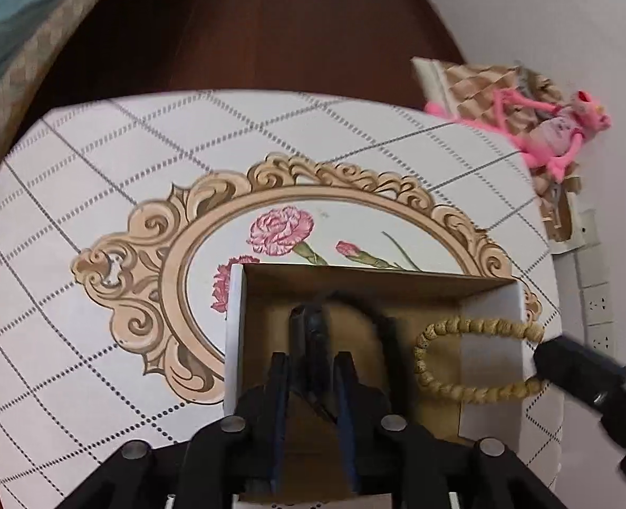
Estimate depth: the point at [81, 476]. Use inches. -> 6.0 in.
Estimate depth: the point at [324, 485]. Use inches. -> 5.6 in.
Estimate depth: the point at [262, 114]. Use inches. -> 10.4 in.
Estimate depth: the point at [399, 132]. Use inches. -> 11.3 in.
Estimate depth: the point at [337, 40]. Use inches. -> 38.5 in.
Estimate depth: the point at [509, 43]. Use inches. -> 28.1 in.
